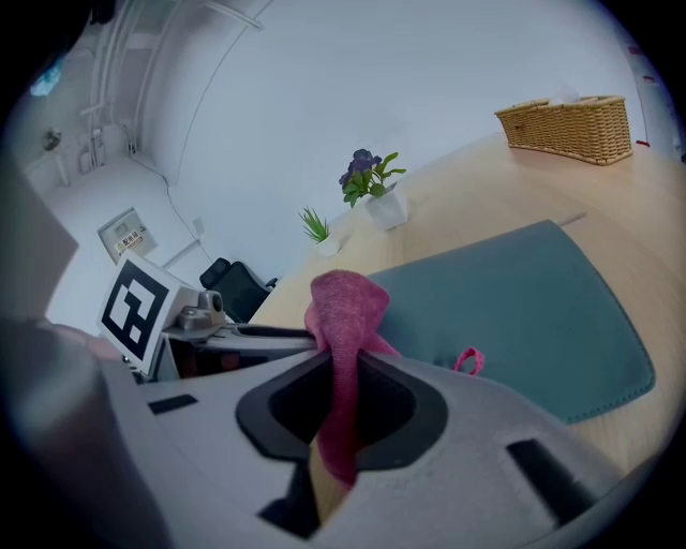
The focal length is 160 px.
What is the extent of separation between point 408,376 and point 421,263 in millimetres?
126

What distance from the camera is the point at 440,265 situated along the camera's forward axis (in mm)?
144

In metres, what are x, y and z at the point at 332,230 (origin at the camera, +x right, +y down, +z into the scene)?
(-0.049, -0.168, 0.690)

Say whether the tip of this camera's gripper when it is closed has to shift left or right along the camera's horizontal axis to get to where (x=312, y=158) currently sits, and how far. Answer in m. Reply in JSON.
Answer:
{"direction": "left", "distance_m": 0.175}

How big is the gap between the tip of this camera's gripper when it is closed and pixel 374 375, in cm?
3.8

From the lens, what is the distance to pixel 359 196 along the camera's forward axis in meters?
0.279

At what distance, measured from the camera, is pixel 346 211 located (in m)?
0.886

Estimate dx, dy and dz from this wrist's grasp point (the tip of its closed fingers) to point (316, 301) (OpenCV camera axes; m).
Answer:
(-0.013, -0.029, 0.008)

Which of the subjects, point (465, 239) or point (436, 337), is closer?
point (436, 337)

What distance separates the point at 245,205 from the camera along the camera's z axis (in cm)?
115.9

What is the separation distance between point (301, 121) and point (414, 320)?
1067mm

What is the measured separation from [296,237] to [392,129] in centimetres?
95.7

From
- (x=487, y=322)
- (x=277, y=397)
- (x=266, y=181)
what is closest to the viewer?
(x=277, y=397)

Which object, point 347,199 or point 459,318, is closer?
point 459,318

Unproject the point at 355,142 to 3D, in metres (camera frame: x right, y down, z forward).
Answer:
(0.057, -0.651, 0.706)

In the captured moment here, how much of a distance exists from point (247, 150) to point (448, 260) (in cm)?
132.8

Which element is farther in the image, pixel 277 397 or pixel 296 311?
pixel 296 311

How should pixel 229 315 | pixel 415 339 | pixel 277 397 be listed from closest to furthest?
pixel 277 397 → pixel 415 339 → pixel 229 315

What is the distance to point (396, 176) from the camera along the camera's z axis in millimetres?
746

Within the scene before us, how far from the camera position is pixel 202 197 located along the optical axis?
123.4 cm

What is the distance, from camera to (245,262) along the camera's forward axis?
5.310 feet

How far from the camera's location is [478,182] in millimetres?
233

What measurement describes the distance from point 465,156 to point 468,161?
0.345ft

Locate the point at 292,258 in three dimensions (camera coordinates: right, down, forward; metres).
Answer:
(-0.458, -0.085, 1.381)

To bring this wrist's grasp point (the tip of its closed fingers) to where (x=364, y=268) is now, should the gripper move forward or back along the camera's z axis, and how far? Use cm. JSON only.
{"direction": "forward", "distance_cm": 15.6}

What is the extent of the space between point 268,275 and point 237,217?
2.185 ft

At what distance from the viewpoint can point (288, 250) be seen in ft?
4.364
